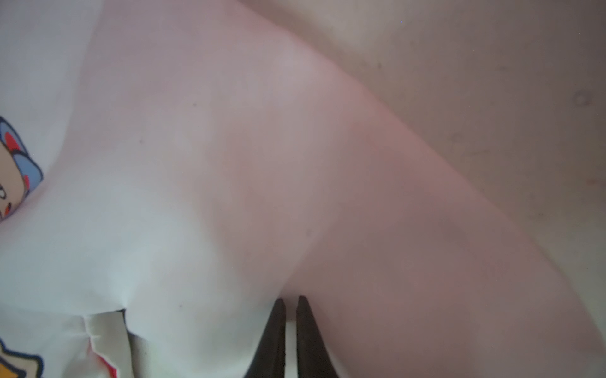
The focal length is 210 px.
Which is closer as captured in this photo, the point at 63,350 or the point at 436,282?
the point at 436,282

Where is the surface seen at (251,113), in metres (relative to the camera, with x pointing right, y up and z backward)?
(-0.018, 0.029, -0.088)

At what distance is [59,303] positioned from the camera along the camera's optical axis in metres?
0.10

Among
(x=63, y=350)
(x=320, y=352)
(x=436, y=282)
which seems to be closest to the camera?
(x=320, y=352)

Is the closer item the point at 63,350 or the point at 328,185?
the point at 328,185

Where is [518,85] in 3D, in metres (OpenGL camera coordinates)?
(0.077, 0.033, -0.073)

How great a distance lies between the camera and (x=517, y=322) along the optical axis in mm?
87

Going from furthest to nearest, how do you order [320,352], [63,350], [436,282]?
[63,350] > [436,282] > [320,352]

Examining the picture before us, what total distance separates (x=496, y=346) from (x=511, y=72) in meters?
0.10

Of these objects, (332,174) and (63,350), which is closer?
(332,174)

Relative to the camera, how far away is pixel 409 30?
7.8cm

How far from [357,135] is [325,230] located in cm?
4.1

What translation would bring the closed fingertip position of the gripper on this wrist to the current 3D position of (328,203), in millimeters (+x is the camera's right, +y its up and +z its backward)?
(14, 44, 0)

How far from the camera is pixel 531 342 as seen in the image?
0.09 metres

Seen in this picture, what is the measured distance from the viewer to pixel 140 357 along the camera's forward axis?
0.14 m

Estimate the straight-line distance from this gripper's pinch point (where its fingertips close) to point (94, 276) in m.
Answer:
0.10

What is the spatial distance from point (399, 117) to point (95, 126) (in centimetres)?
13.2

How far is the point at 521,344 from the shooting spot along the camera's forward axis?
0.09 meters

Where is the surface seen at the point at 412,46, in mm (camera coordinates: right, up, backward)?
(43, 49, -79)

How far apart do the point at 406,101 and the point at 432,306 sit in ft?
0.27

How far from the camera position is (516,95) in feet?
0.24

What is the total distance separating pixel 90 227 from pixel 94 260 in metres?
0.02

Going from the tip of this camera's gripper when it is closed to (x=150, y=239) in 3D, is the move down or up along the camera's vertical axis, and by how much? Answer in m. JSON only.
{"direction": "up", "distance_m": 0.029}

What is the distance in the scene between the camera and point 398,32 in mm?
79

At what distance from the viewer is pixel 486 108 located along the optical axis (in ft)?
0.25

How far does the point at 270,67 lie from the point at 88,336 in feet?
0.57

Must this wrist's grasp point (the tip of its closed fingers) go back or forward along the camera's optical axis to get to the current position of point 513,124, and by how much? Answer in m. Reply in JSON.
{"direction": "back", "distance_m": 0.020}
